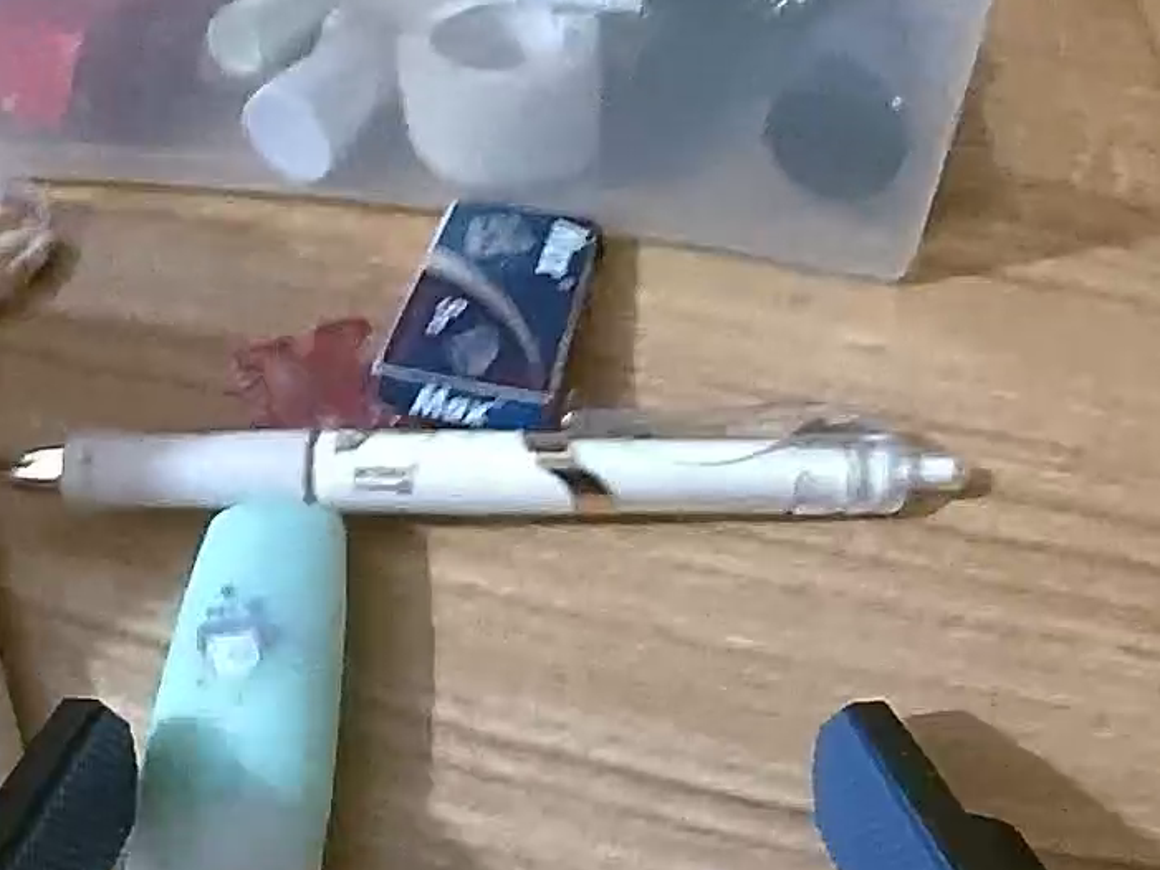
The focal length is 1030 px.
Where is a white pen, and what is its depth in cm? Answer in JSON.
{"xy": [814, 472], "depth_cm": 13.7}
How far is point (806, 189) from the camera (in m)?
0.16
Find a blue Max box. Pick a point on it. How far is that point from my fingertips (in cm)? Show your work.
Where the fingertips would meet: pixel (477, 737), depth ≈ 12.9 cm
Blue Max box: pixel (474, 353), depth ≈ 15.3 cm
Forward = object depth - fingertip depth = 15.3 - 12.9 = 2.4 cm
Right of the fingertips ≈ 0.0 cm
Down from the fingertips ≈ -5.2 cm
Total distance = sqrt(forward^2 + right^2 + down^2) = sqrt(2.4^2 + 0.0^2 + (-5.2)^2) = 5.7 cm
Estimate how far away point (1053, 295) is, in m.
0.16
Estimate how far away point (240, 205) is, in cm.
20.0
